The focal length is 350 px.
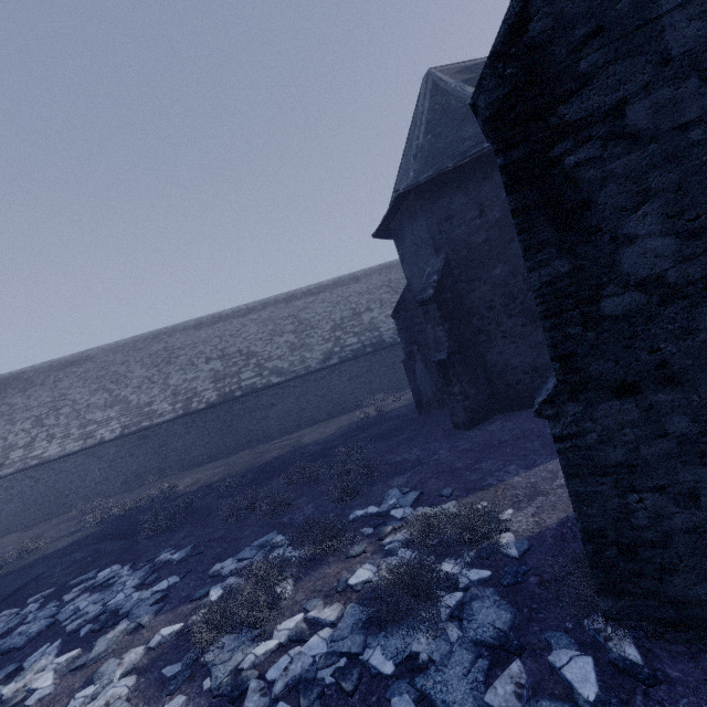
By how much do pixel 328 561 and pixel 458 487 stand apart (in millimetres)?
2856

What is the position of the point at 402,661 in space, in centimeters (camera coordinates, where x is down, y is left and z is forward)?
(318, -51, 365)

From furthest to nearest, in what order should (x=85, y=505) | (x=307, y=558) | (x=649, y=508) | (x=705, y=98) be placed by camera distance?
1. (x=85, y=505)
2. (x=307, y=558)
3. (x=649, y=508)
4. (x=705, y=98)

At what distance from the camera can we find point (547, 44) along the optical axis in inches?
109

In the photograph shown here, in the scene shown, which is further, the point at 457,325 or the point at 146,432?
the point at 146,432

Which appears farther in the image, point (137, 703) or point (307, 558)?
point (307, 558)

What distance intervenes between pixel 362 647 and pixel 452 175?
10904 millimetres

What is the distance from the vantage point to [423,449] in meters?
9.91

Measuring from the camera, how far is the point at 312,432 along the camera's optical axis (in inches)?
696

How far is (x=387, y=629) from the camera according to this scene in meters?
4.09

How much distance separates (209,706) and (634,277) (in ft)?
19.8

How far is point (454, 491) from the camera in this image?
22.8ft

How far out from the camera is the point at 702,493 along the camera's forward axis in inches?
111

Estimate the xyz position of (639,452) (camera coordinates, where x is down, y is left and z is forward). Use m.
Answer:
(0.83, -2.39, 2.95)

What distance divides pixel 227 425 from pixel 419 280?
13.6m

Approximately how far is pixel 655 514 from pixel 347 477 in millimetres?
6566

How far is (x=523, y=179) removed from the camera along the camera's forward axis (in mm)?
3010

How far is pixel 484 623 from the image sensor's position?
3.73 m

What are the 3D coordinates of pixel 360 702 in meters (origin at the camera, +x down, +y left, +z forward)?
(3.38, -0.07, 3.42)

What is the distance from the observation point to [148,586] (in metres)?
7.23

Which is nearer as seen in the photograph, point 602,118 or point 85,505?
point 602,118

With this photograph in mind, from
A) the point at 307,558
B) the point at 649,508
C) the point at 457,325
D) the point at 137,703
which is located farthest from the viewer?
the point at 457,325

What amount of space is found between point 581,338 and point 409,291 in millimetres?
10779
